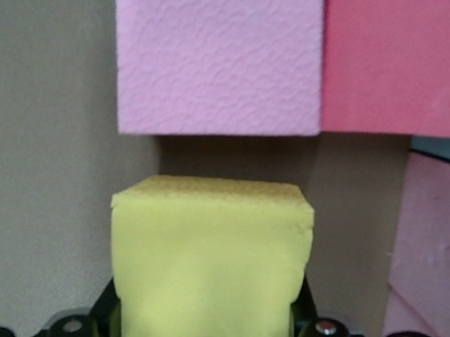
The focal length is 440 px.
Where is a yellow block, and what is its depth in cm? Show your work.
Position in the image: (210, 251)
Opposite edges: (118, 289), (298, 293)
Size in the image = √((298 - 118)² + (293 - 289)²) = 180 px
Actual size ≈ 5.3 cm
Depth = focal length · actual size / size in the image = 440 · 5.3 / 180 = 13.0 cm
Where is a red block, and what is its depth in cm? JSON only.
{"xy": [418, 10], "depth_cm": 13.6}
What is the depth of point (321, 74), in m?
0.136
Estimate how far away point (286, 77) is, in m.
0.131
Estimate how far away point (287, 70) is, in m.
0.131
